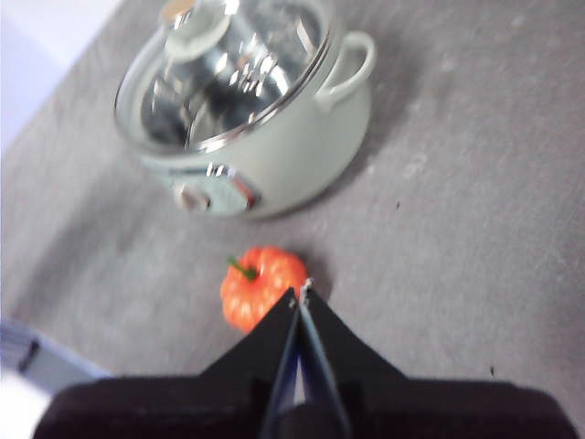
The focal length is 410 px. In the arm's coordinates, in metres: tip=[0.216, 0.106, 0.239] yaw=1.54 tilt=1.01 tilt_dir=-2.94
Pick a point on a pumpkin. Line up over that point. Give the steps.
Pumpkin: pixel (260, 285)
Going straight down, the gripper lands at: (400, 413)
Gap right in the picture ≈ -0.100 m
Gap up in the picture ≈ 0.098 m
Picture right, in the arm's axes = (cos(yaw), sin(yaw)) = (cos(1.54), sin(1.54)) = (0.031, 1.000)
Picture up, in the arm's axes = (-sin(yaw), cos(yaw)) = (-1.000, 0.031)
Move = gap right × picture right + gap up × picture up = -0.100 × (0.031, 1.000) + 0.098 × (-1.000, 0.031) = (-0.101, -0.097) m
Target = tip + move = (0.216, 0.106) + (-0.101, -0.097) = (0.115, 0.009) m
Distance to move = √((-0.101)² + (-0.097)²) = 0.140 m
Lined up already (within 0.02 m)? 0.140 ≥ 0.02, so no
